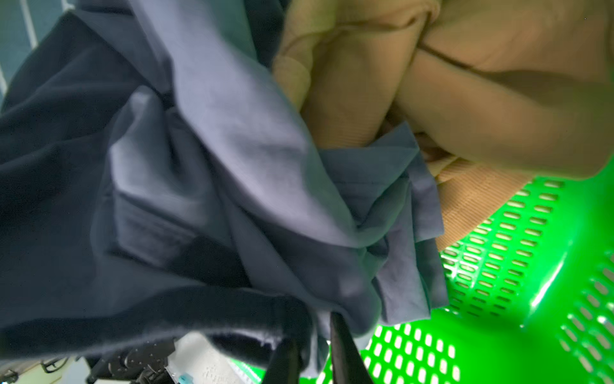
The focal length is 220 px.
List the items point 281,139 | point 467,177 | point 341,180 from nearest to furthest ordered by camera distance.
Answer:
1. point 281,139
2. point 341,180
3. point 467,177

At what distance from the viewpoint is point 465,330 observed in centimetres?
15.2

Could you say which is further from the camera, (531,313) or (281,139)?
(531,313)

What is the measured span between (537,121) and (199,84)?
0.419 feet

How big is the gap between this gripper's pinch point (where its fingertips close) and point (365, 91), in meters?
0.103

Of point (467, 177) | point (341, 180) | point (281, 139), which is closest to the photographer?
point (281, 139)

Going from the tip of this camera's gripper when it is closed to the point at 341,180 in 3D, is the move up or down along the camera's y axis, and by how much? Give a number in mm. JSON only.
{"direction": "up", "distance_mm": 59}

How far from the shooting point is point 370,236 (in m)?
0.087

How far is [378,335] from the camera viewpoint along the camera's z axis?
0.164 metres

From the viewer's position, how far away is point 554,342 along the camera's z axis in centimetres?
12.0

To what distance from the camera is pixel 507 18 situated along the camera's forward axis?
85 millimetres

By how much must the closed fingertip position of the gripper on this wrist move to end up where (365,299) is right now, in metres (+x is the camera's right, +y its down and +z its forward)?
(0.022, -0.013, -0.008)

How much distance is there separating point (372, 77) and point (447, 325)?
0.165m

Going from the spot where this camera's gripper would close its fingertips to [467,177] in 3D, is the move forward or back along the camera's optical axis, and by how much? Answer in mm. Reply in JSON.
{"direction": "forward", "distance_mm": 25}

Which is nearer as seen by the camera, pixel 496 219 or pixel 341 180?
pixel 341 180

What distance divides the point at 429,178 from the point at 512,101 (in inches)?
1.70

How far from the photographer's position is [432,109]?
10.2 centimetres

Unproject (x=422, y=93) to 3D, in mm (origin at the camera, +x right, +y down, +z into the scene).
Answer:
(52, -46, 101)

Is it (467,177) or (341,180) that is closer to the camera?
(341,180)

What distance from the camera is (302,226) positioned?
0.269 ft

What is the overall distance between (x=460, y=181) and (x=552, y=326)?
9.2 cm

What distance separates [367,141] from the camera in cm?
11.2

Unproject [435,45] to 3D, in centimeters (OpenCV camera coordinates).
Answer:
(5.6, -6.4, 9.7)

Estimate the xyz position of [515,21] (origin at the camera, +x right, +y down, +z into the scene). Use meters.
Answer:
(0.080, -0.065, 0.084)

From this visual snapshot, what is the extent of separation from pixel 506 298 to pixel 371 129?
0.437ft

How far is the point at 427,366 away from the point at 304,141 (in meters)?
0.160

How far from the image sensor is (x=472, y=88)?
0.092 m
